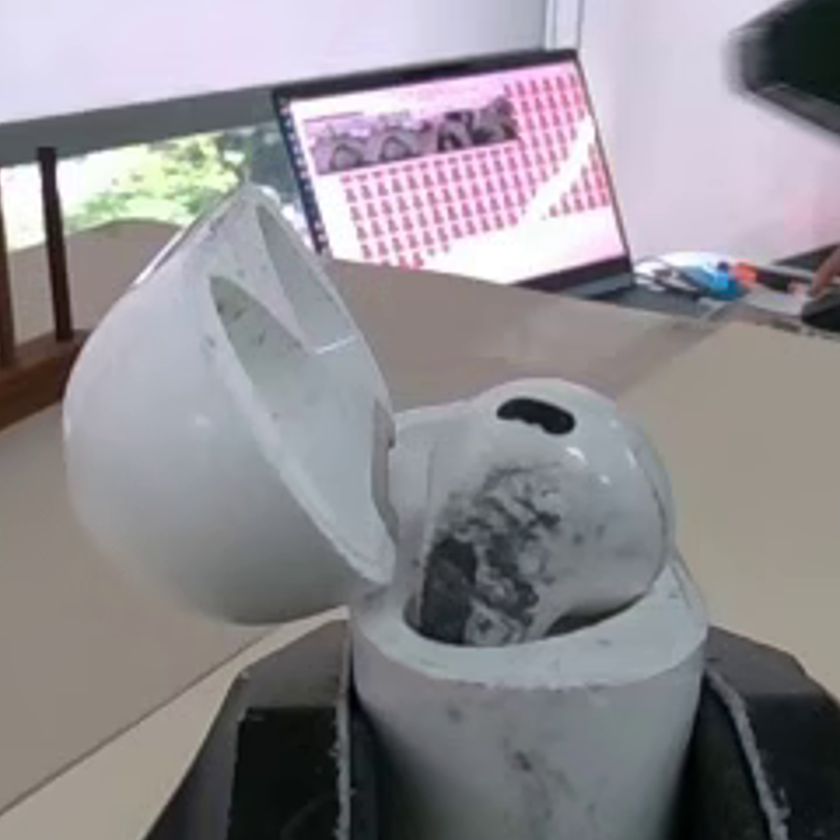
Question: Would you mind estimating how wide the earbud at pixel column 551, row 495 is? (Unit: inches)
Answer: Roughly 0.6 in.

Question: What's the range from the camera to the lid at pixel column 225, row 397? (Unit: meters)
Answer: Roughly 0.066 m.

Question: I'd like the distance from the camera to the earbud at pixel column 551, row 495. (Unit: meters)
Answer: Roughly 0.077 m.

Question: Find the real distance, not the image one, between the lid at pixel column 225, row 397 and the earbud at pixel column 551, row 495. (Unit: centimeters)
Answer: Roughly 2.1 cm.

